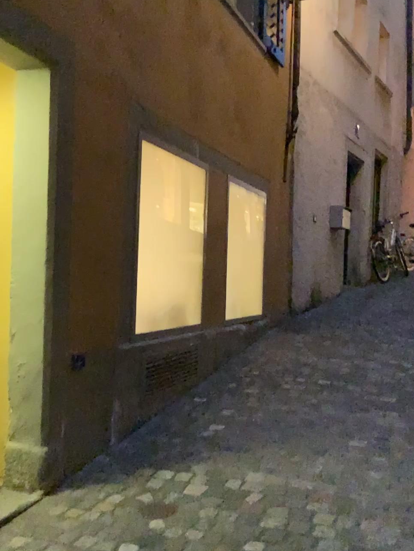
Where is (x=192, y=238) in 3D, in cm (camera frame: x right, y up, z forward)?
(-11, 27, 490)

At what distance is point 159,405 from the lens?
14.2 feet

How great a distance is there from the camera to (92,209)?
345 cm

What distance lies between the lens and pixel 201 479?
10.3ft

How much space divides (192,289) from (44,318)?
6.42 ft

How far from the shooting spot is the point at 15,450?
3184mm

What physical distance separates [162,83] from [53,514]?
2.65 meters

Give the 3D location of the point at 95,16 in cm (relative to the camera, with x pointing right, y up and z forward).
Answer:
(-56, 129, 342)

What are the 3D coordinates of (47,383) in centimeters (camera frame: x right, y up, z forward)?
(-74, -50, 314)

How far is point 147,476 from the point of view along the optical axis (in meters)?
3.23

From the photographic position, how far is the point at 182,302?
478cm

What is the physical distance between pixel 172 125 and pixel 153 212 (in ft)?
2.08

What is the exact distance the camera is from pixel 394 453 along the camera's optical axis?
134 inches

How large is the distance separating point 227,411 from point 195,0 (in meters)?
2.81

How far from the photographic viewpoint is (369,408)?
4129mm

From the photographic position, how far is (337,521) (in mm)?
2687

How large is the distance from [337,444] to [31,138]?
7.10 feet
